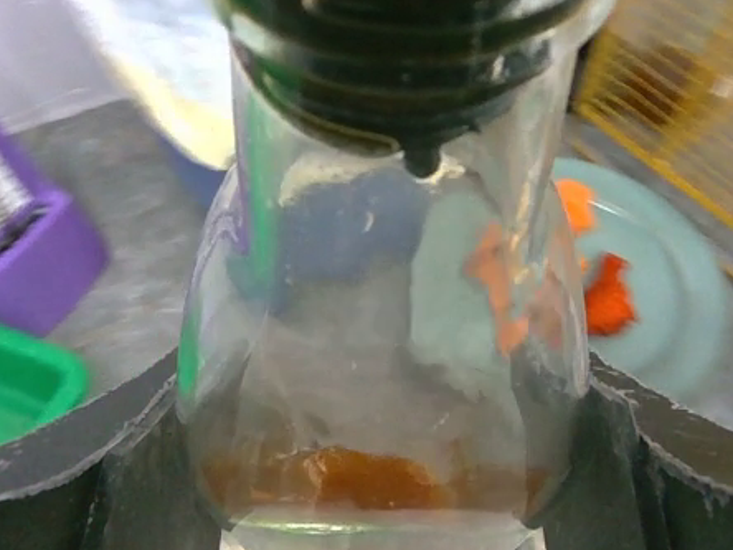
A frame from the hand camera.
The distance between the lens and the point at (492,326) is 8 centimetres.
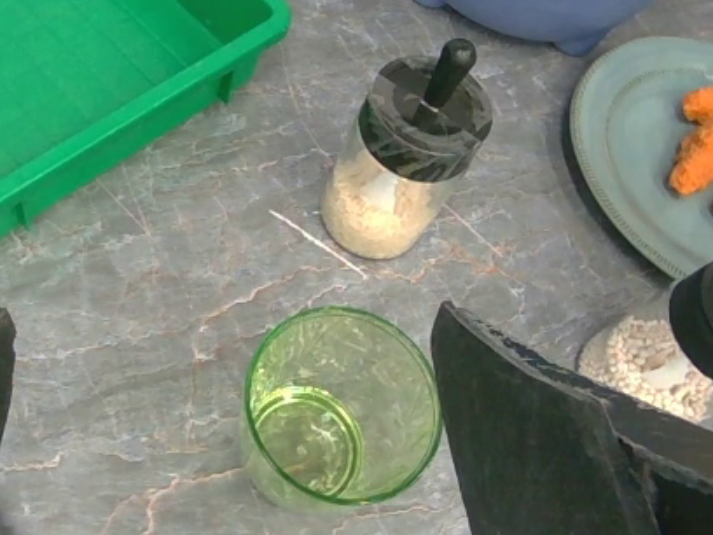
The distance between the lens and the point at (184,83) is 40 centimetres.
